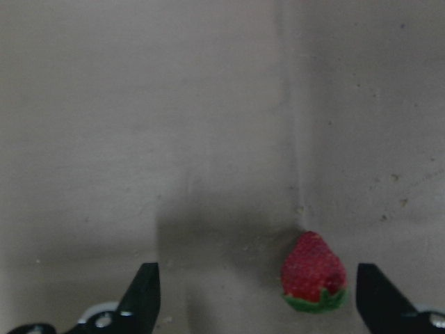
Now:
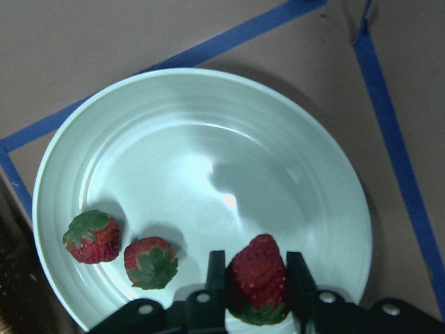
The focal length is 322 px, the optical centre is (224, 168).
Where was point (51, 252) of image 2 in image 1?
out of view
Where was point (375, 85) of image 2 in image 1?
out of view
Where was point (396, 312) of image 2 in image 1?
on the gripper
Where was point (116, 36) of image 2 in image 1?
out of view
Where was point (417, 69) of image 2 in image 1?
out of view
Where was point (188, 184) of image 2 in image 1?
out of view
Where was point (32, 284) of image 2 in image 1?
out of view
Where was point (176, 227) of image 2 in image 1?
out of view
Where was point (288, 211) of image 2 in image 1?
out of view
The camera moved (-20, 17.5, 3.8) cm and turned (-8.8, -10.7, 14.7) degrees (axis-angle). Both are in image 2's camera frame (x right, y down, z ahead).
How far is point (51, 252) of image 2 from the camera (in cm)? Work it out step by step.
In image 1: out of view, so can't triangulate
Depth by eye: about 20.7 cm
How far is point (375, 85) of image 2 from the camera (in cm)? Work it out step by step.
In image 1: out of view, so can't triangulate
Depth by eye: about 17.8 cm
